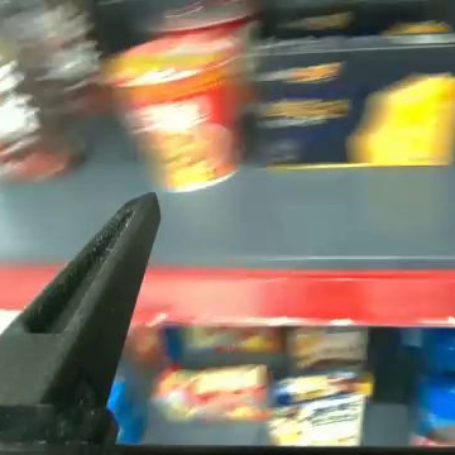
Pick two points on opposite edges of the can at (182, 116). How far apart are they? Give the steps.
Physical size: about 12.6 cm
Opposite edges: (170, 36), (194, 188)
Size in the image = sqrt((194 - 170)^2 + (188 - 36)^2) = 154 px
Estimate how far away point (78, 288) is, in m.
0.09
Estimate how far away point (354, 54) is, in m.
0.31
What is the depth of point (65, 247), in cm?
32.0
